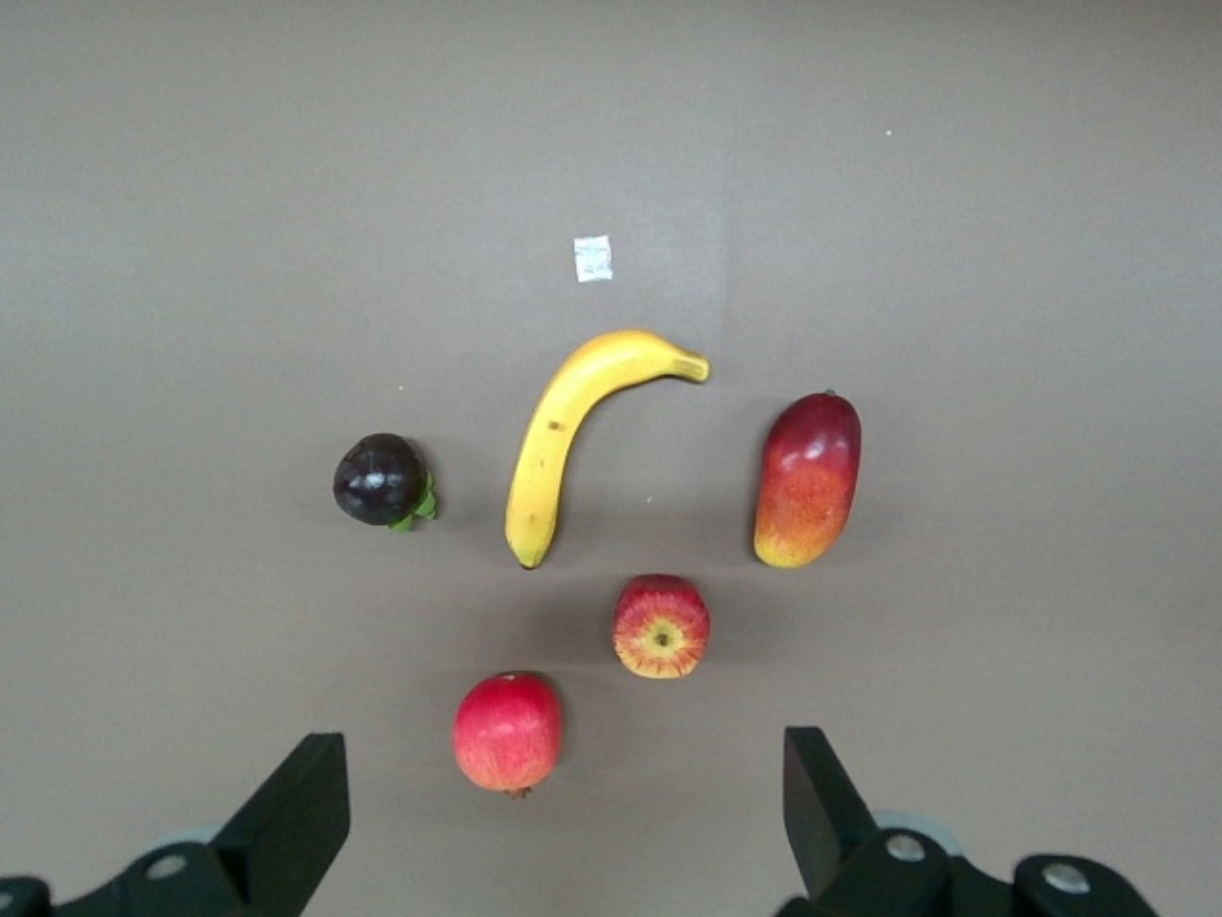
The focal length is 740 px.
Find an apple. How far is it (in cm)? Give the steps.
Location: (659, 625)
Edge pixels: (613, 627), (709, 627)
Span in the image = 709 - 613 = 96 px
Physical span ≈ 6.3 cm
Depth = focal length × physical span / span in the image = 740 × 6.3 / 96 = 48.6 cm
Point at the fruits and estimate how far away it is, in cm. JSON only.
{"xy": [510, 734], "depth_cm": 49.7}
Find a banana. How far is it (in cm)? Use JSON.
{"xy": [573, 428], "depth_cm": 49.9}
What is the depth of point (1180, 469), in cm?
52.2
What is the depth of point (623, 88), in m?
0.494
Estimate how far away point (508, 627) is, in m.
0.552
